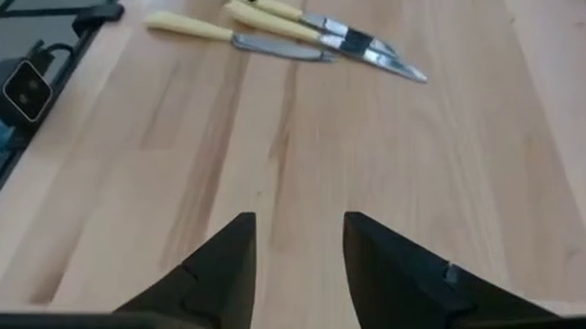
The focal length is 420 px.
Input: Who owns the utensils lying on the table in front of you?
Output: Can't tell from the photo
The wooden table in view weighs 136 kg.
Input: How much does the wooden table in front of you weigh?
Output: 136 kg
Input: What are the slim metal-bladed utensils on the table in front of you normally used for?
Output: Cutting or spreading food
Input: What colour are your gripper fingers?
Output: Black
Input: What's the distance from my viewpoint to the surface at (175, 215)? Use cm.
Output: about 28.8 cm
